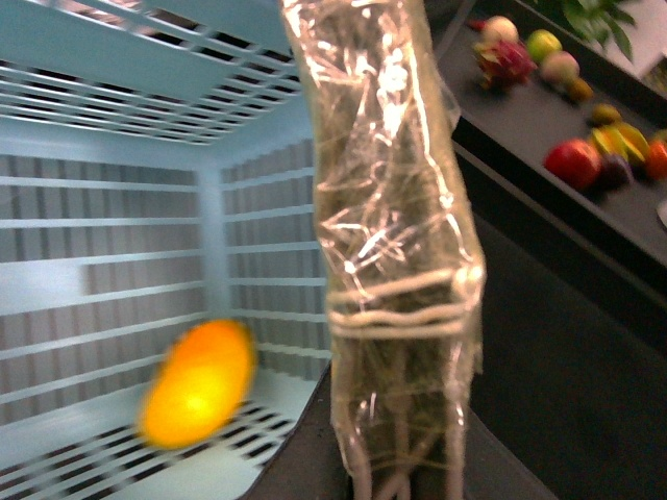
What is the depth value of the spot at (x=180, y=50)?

190 millimetres

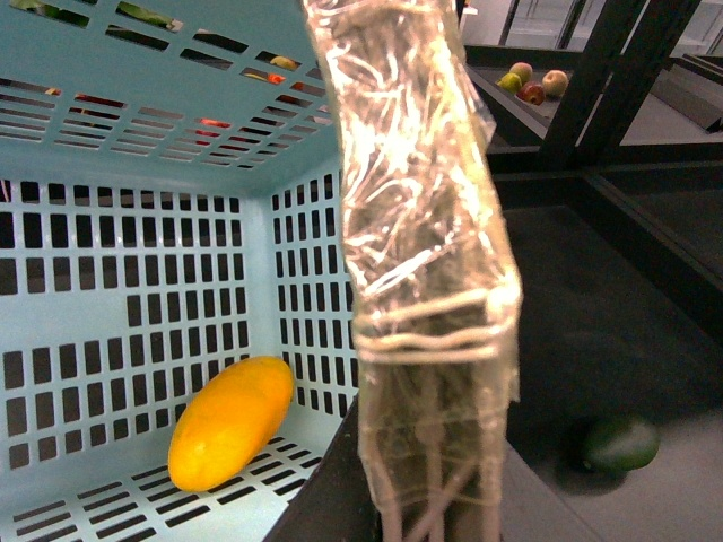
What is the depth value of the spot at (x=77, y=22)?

163 millimetres

